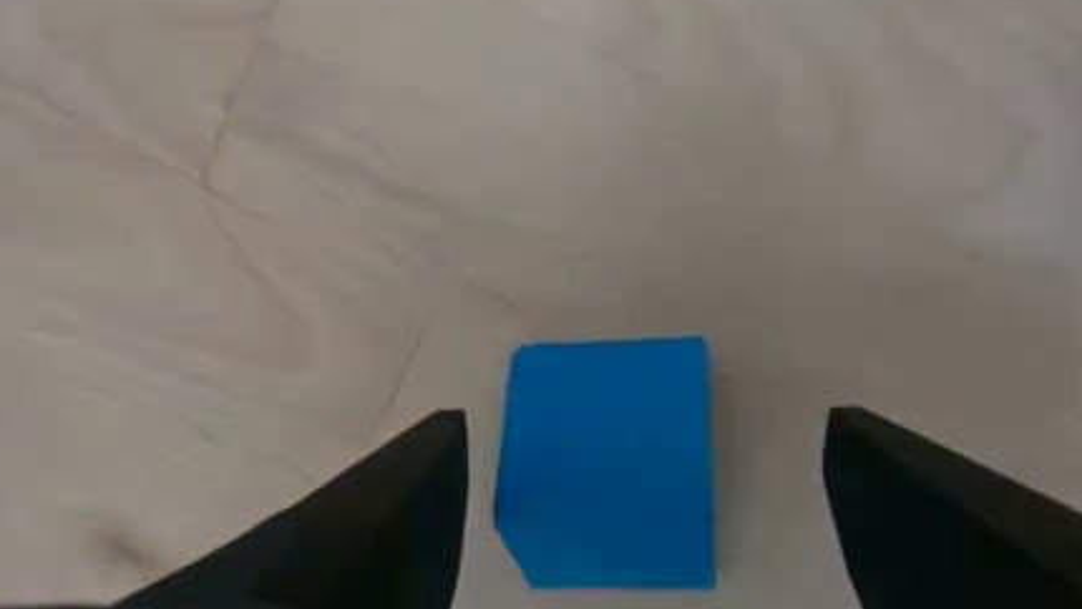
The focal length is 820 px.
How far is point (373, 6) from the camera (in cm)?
12.2
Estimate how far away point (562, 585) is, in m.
0.121
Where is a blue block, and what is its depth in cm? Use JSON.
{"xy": [612, 464], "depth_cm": 11.1}
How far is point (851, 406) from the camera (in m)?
0.110
